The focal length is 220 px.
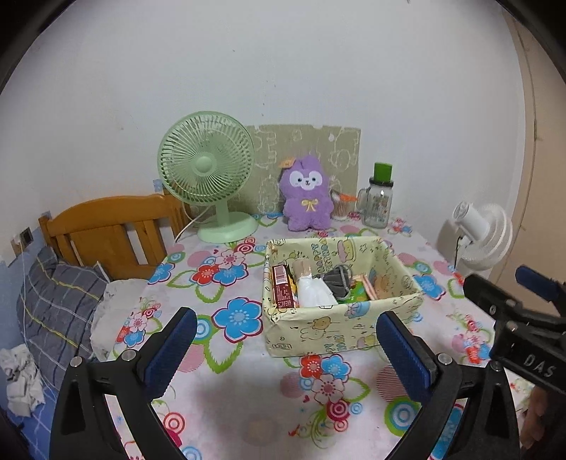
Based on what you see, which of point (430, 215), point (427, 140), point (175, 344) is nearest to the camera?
point (175, 344)

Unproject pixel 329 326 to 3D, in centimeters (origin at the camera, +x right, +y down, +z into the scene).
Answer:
(5.0, 8.9, 23.0)

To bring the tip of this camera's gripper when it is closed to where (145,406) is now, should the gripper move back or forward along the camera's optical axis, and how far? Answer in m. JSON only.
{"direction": "back", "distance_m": 0.089}

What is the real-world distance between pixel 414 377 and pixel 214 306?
339mm

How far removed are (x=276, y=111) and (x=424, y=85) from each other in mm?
544

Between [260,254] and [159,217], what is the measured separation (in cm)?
41.7

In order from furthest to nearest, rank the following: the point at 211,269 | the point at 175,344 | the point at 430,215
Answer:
the point at 430,215 → the point at 211,269 → the point at 175,344

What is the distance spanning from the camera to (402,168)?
2.128 feet

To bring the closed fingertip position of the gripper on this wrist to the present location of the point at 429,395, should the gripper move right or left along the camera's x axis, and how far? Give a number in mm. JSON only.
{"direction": "right", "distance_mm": 52}

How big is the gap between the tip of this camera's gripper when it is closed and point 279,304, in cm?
11.3

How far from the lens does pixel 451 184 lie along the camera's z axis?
67.6 centimetres

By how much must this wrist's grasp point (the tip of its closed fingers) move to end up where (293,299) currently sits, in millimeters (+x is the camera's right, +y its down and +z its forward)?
(10, 26, 114)

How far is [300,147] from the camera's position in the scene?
61.0 cm

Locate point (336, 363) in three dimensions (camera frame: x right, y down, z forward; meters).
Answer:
(0.069, 0.156, 0.255)

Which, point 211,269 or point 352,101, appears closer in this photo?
point 211,269

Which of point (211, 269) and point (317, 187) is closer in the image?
point (211, 269)

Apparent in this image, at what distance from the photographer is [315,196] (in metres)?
0.56

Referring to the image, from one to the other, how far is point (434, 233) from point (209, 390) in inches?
38.05

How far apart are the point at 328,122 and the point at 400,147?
0.877 feet

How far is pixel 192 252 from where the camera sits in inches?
19.82

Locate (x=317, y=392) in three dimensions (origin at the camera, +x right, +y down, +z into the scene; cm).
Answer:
(3.9, 17.7, 22.0)

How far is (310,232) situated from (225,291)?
0.29 m

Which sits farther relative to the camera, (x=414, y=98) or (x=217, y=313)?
(x=414, y=98)

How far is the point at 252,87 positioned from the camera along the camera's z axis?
0.50m

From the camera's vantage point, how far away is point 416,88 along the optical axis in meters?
0.49

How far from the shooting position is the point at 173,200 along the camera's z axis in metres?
0.62

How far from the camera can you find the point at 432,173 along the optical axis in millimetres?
656
